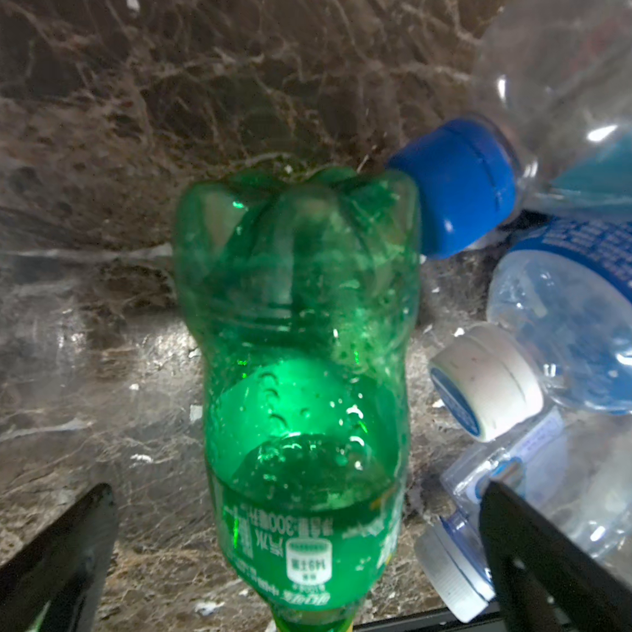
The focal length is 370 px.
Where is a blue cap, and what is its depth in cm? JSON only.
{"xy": [455, 188], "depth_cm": 8.8}
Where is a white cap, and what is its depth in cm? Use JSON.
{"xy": [485, 380], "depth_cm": 11.3}
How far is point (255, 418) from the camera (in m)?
0.086
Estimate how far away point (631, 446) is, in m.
0.143
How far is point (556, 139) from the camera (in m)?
0.092
